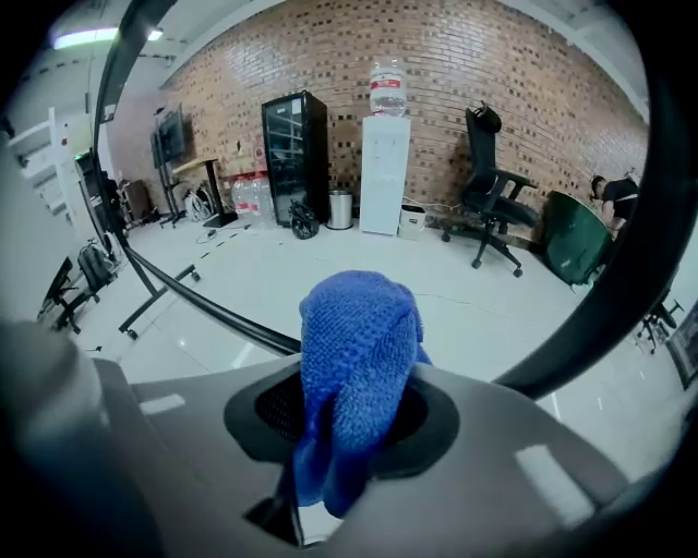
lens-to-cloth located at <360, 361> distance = 64 millimeters
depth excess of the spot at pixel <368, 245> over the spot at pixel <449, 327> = 505 millimeters
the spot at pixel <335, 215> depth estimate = 1270 millimeters
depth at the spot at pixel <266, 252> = 1051 millimeters
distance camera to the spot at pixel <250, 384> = 61 millimeters
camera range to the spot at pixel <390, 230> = 1166 millimeters
